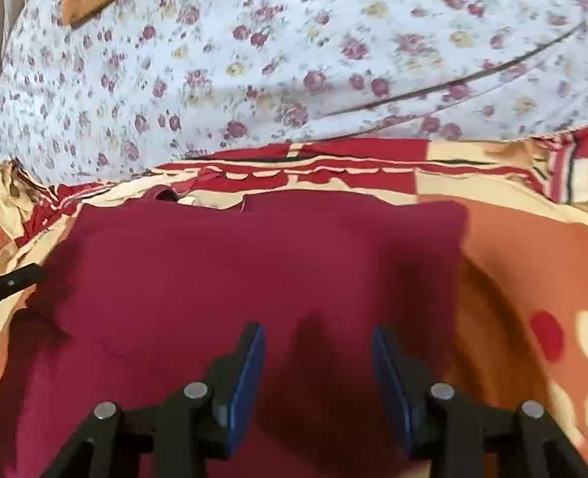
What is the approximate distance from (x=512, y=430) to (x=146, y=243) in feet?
0.813

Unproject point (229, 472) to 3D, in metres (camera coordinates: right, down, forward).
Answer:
(-0.034, 0.113, 0.119)

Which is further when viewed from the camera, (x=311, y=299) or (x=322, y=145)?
(x=322, y=145)

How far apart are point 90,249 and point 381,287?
0.809ft

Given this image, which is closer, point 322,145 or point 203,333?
point 203,333

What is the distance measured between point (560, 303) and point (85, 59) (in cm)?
70.3

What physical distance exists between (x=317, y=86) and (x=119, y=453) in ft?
1.099

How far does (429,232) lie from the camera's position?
0.530 ft

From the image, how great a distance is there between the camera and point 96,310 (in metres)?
0.199

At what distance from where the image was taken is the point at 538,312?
0.142 m

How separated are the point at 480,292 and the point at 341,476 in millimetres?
130

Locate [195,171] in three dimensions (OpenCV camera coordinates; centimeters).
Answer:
(-12.2, -8.3, 37.0)

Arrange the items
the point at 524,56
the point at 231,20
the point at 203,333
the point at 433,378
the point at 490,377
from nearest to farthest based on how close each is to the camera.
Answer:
the point at 433,378
the point at 490,377
the point at 203,333
the point at 524,56
the point at 231,20

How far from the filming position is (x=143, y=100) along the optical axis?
1.248 feet

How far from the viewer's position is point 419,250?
0.516 feet

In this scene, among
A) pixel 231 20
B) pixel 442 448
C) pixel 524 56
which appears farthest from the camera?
pixel 231 20

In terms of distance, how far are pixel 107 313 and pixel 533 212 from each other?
1.139ft

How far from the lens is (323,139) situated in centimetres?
34.1

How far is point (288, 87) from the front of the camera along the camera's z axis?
1.026 ft

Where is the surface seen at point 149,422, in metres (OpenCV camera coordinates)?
(-0.040, 0.048, 0.067)

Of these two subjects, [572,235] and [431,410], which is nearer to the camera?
[431,410]

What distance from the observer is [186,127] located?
37.6 cm

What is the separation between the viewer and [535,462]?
0.129ft
